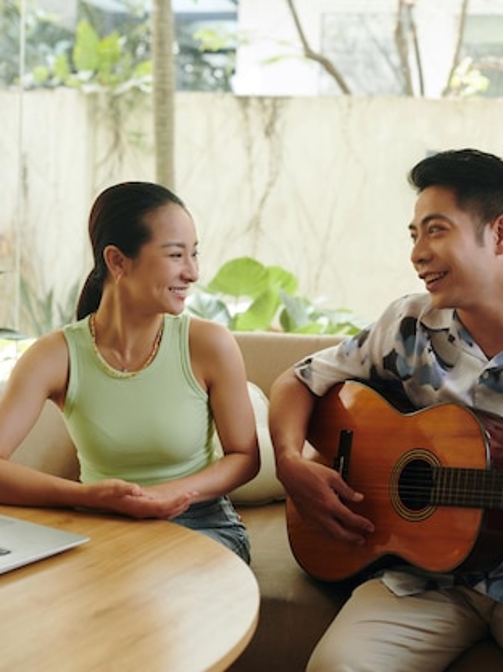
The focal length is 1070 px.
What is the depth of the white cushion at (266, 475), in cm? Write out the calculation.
Endpoints: (247, 383), (268, 504)
Physical span ~ 31.4 cm
Span in the image = sqrt((268 - 247)**2 + (504 - 383)**2) = 123 px
Depth = focal length * physical span / span in the image = 1070 * 31.4 / 123 = 273.2 cm
